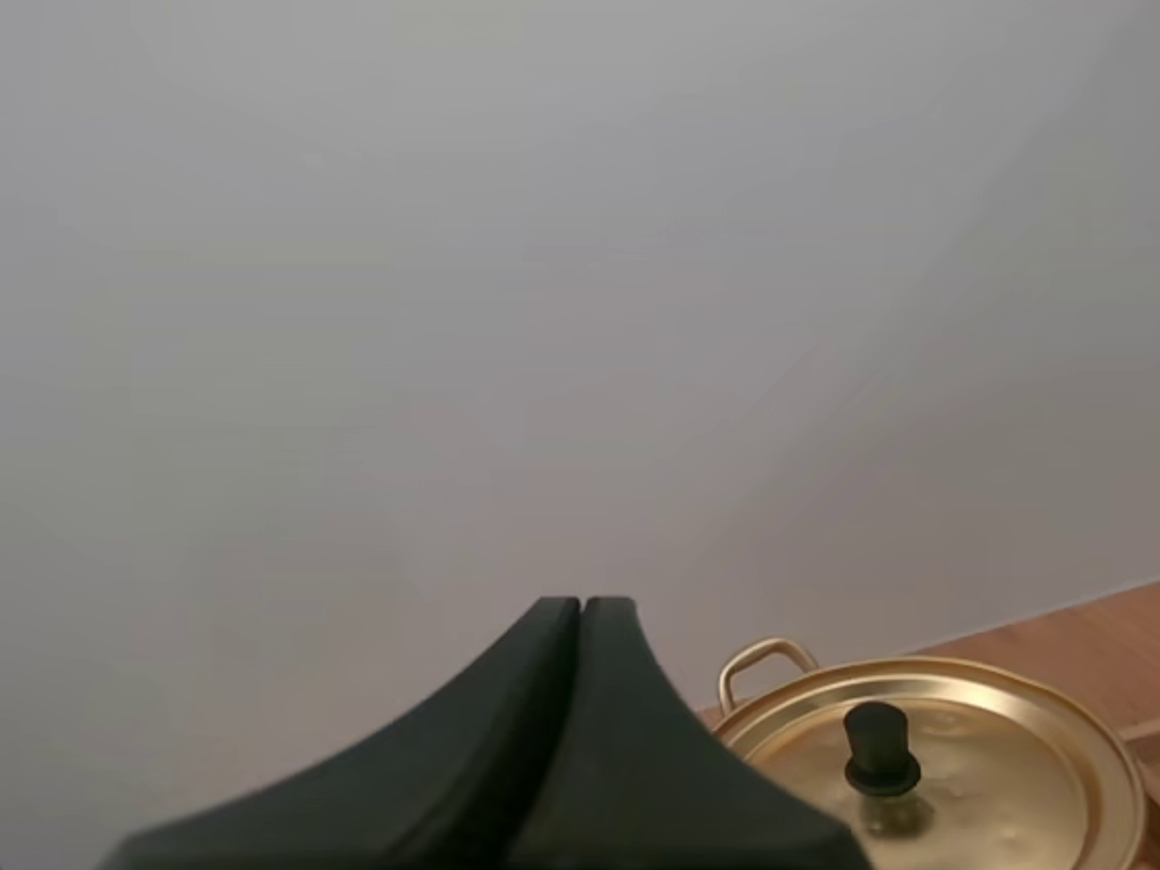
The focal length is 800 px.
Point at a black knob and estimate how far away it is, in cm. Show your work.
Location: (884, 768)
Endpoints: (882, 703), (882, 795)
Span in the image = 795 − 703 = 92 px
True span ≈ 3.2 cm
Distance from the camera = focal length × true span / span in the image = 800 × 3.2 / 92 = 27.8 cm
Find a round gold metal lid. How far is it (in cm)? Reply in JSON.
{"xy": [1019, 823], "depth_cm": 27.0}
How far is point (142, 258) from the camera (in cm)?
44.5
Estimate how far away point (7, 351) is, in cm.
45.3
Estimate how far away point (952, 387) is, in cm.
48.2
